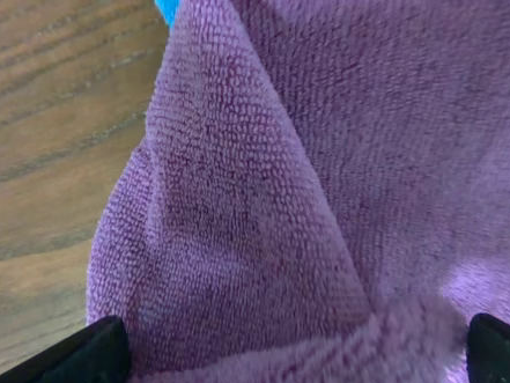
The vertical component of the purple cloth seen at (x=393, y=174)'s offset from the gripper axis, in the wrist image, is 1.4 inches up.
To bring the tool in line with the purple cloth seen at (x=393, y=174), nudge it right.
Measured along the approach axis, the fingertips are short of the purple cloth seen at (x=393, y=174) by 1.2 inches.
